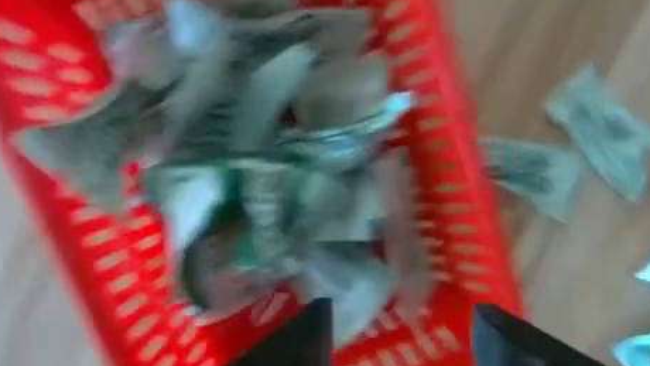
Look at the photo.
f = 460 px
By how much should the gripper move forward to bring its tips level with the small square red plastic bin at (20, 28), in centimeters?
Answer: Something like 3.4 cm.
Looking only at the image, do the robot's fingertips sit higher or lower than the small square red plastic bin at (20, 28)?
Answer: In the image, the robot's fingertips appear lower than the small square red plastic bin at (20, 28).
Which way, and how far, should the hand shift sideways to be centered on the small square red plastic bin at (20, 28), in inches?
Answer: It's 4.0 in left.
